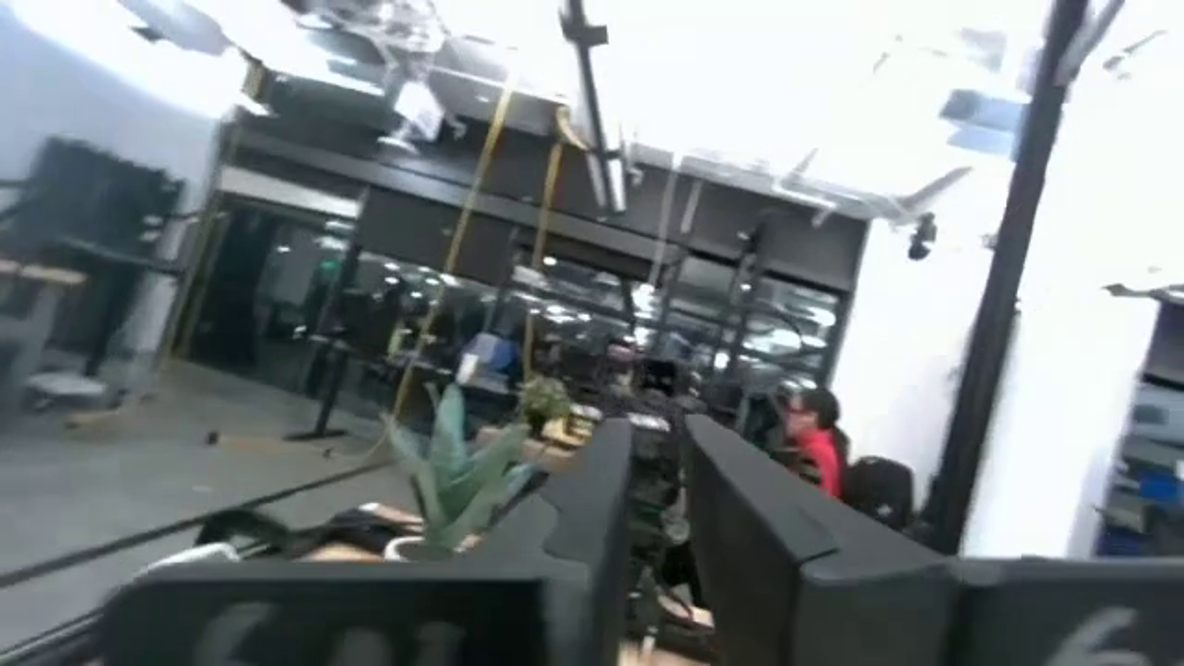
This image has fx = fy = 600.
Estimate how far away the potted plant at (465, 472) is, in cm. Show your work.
True size ≈ 12.4 cm
Edge pixels: (405, 472), (529, 474)
Size in the image = √((529 − 405)² + (474 − 472)²) = 124 px
Distance from the camera = focal length × true size / size in the image = 600 × 12.4 / 124 = 60.0 cm
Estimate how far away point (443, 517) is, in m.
0.601
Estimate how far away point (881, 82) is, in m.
3.399
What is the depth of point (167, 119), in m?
4.241
